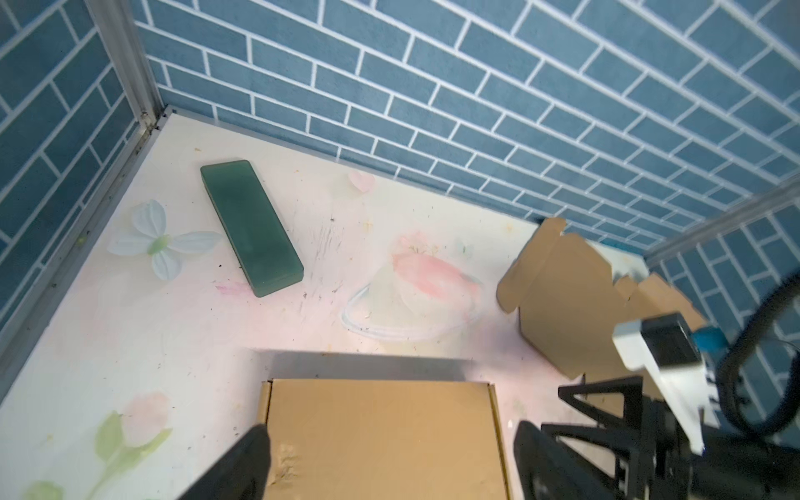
Should a rope on the dark green block located at (271, 263) be pulled rightwards to centre it in the frame?
(A) no
(B) yes
(B) yes
If this image were split down the middle into two tiles, which tile would hold the dark green block located at (271, 263), right or left?
(A) left
(B) right
(A) left
